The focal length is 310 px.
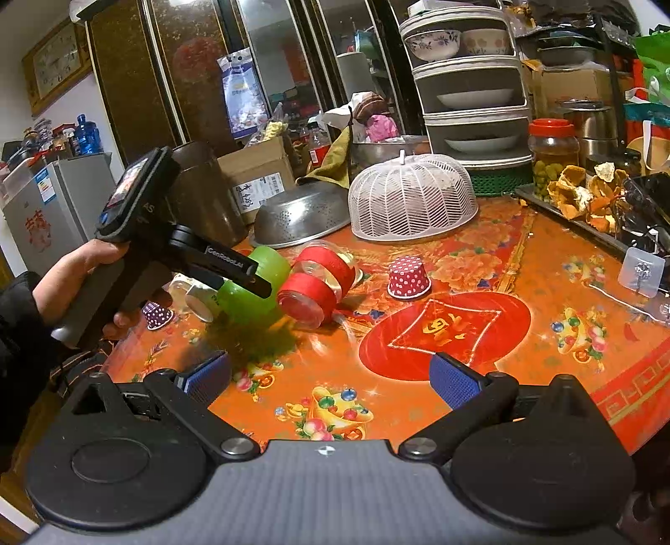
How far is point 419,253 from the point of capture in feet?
1.353

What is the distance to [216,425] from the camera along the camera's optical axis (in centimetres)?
6.3

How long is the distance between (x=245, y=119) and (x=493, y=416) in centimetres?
120.4

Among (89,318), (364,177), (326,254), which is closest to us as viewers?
(89,318)

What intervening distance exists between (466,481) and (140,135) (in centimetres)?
144.2

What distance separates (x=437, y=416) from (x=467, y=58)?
0.539 m

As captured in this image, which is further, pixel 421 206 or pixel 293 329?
pixel 421 206

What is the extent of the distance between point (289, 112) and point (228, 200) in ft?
2.081

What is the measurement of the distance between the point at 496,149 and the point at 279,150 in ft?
1.648

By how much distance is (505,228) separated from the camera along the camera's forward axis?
15.82 inches

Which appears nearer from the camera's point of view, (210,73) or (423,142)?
(423,142)

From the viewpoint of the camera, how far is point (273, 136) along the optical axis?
2.437 feet

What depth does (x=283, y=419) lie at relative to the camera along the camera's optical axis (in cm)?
23.6

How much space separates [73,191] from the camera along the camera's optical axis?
3.526 ft

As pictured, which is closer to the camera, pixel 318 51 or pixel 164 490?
pixel 164 490

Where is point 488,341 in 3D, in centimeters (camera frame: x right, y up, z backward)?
(13.8, -5.3, -24.3)

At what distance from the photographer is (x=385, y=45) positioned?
39.00 inches

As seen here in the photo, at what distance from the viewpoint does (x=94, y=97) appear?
4.106 ft

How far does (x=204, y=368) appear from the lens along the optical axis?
104 mm

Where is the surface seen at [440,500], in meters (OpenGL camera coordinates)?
(0.019, -0.037, -0.041)

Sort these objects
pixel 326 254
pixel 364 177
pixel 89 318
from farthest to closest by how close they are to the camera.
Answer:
pixel 364 177 > pixel 326 254 > pixel 89 318

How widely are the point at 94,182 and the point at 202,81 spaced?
0.874 m

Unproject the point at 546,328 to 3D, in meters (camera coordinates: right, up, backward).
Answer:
(0.194, -0.043, -0.229)
